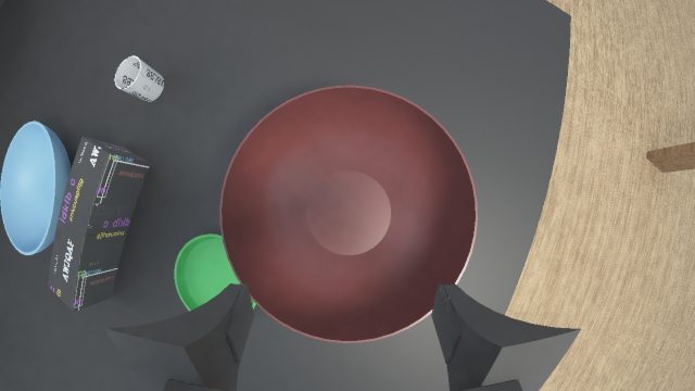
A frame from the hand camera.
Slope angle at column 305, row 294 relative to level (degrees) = 53°
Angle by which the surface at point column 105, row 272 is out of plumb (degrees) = 0°
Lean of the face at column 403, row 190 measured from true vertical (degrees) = 57°
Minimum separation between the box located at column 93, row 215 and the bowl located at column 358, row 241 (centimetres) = 11 cm
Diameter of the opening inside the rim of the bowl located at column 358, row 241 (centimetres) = 16 cm
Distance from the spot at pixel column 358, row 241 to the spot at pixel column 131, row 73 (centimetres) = 27 cm
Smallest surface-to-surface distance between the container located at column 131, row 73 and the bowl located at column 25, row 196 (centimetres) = 10 cm
